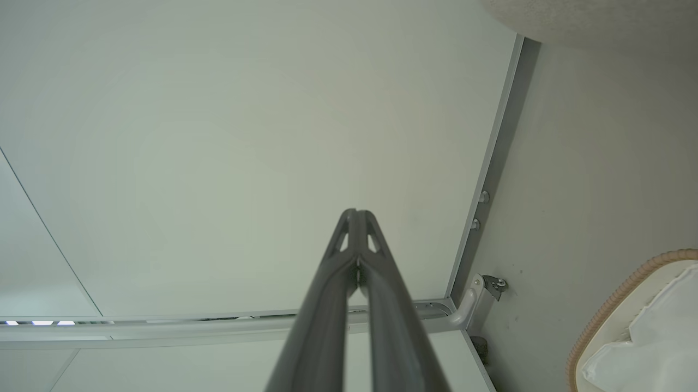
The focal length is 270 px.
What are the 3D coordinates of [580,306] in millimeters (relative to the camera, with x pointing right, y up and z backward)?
(461, -222, -512)

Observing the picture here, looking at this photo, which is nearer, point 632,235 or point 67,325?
point 632,235

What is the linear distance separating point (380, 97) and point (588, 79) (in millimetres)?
400

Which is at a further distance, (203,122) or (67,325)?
(67,325)

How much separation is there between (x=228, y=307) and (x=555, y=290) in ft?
2.983

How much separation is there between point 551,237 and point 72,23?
42.35 inches

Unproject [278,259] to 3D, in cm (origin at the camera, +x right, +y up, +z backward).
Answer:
(-20.7, -19.2, -79.5)

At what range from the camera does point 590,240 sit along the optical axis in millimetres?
489

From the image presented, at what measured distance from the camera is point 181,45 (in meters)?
0.522

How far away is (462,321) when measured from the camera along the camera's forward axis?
79.8 centimetres

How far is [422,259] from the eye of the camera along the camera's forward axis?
856 millimetres

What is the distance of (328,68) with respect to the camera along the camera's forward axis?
57.4cm

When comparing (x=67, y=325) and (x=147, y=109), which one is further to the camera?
(x=67, y=325)

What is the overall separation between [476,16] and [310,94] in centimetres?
38.5

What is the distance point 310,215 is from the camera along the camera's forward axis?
2.432 ft

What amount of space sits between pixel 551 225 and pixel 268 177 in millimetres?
670

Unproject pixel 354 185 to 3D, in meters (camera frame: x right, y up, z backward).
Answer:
(0.016, 0.026, -0.711)

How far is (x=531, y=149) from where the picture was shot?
63.6 centimetres

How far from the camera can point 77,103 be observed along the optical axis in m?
0.542

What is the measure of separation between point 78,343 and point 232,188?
2.055ft

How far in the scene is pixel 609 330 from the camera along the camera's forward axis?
33.1cm

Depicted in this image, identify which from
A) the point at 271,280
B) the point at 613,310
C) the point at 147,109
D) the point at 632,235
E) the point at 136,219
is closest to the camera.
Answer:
the point at 613,310

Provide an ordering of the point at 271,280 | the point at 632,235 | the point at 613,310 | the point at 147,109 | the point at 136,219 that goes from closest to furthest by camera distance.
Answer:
the point at 613,310, the point at 632,235, the point at 147,109, the point at 136,219, the point at 271,280
